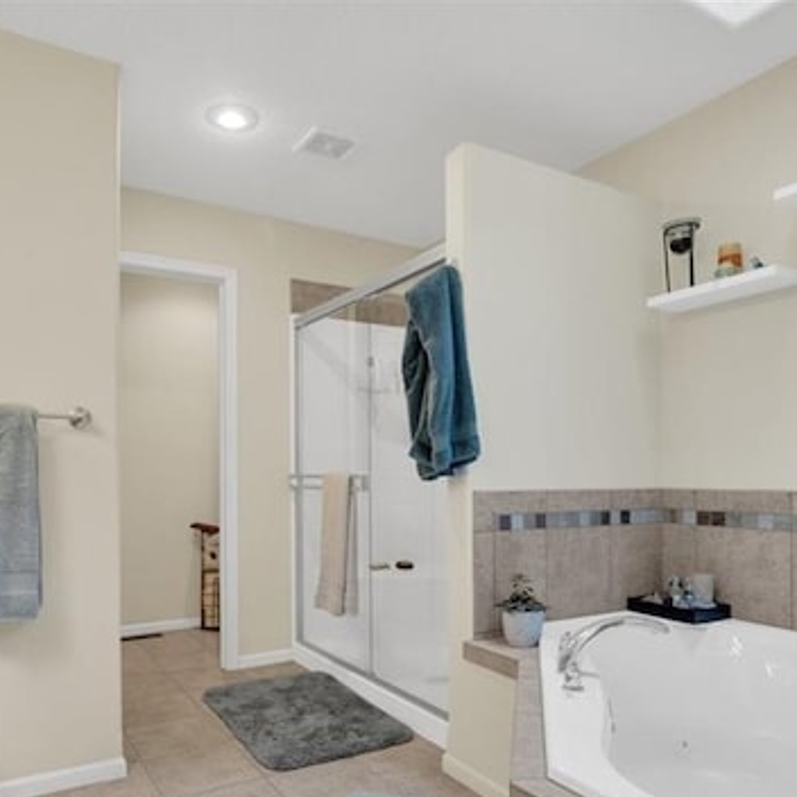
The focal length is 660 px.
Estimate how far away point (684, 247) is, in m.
2.459
